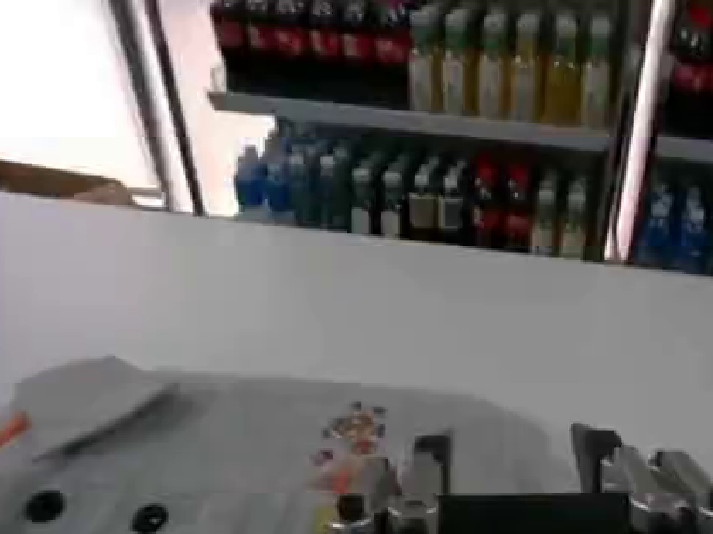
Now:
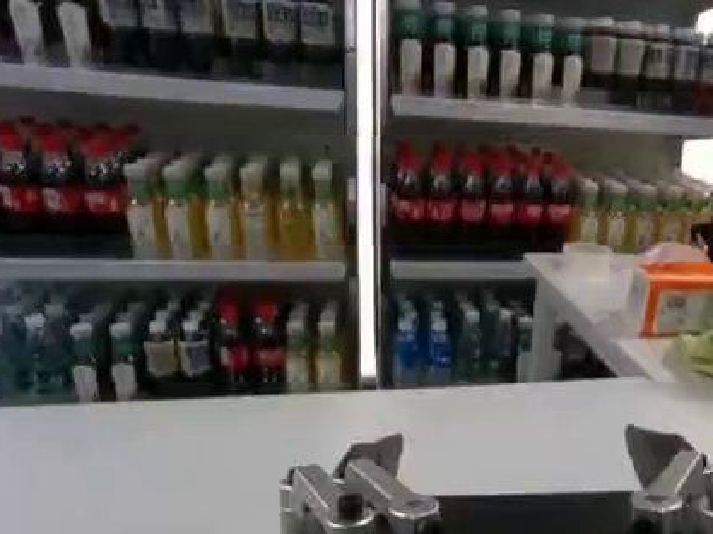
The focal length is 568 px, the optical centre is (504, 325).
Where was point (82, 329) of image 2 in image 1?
[361, 174]
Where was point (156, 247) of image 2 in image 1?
[430, 100]
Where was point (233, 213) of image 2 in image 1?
[504, 68]
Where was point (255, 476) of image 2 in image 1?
[570, 343]
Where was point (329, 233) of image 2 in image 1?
[598, 98]
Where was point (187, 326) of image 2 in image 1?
[447, 182]
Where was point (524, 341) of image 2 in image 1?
out of view
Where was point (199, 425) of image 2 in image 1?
[506, 279]
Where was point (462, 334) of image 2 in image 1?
out of view
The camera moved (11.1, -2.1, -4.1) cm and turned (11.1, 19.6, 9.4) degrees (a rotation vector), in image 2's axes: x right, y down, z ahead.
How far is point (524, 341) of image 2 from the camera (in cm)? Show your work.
Same point in image 1: out of view, so can't triangulate
Depth by eye ≈ 142.8 cm
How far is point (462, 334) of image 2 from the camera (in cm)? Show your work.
Same point in image 1: out of view, so can't triangulate
Depth by eye ≈ 137.4 cm
